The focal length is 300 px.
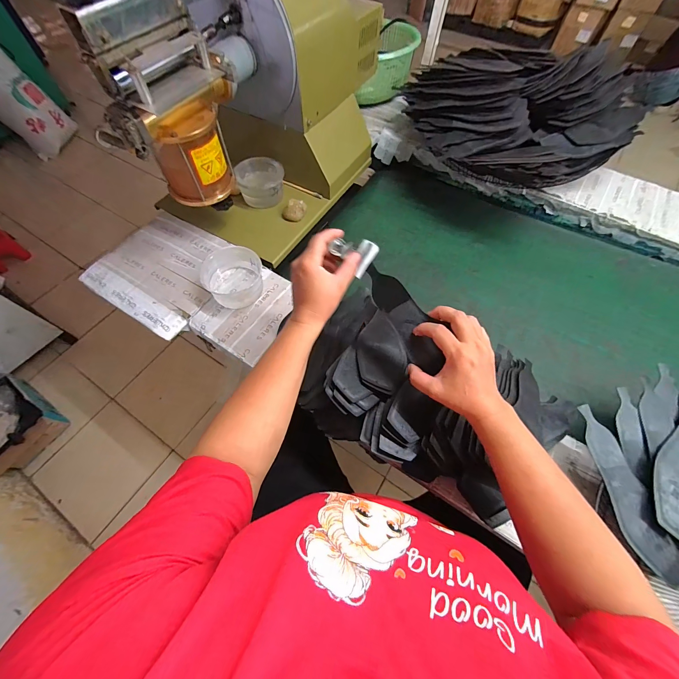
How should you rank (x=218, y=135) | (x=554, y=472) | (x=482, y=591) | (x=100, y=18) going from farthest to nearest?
(x=218, y=135) → (x=100, y=18) → (x=554, y=472) → (x=482, y=591)

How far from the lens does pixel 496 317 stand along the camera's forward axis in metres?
0.66

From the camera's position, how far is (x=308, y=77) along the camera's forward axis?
666mm

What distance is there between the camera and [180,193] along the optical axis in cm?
61.3

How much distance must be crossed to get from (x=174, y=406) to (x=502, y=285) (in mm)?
1352

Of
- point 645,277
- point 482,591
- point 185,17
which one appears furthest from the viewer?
point 645,277

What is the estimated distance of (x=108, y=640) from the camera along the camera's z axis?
157 millimetres

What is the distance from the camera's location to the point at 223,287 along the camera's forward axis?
61.4 centimetres

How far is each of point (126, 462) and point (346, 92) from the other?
150.7 centimetres

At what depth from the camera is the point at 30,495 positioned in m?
1.08

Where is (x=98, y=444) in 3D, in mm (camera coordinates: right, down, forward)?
(-999, 437, 1246)

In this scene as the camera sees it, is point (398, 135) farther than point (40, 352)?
No

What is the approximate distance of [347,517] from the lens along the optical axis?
0.894ft

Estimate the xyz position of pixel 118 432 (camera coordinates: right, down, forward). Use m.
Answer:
(-0.937, 0.395, 1.278)

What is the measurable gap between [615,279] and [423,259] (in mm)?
433

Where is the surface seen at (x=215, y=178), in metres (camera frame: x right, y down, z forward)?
(-0.242, -0.314, 0.585)

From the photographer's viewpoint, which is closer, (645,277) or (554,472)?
(554,472)

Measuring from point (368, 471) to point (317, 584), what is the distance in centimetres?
106.0

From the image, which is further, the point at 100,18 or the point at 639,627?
the point at 100,18

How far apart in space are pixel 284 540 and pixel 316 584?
0.04 meters

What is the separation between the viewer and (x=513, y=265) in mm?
723

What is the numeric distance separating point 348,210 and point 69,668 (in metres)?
0.88

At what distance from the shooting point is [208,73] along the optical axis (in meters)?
0.49
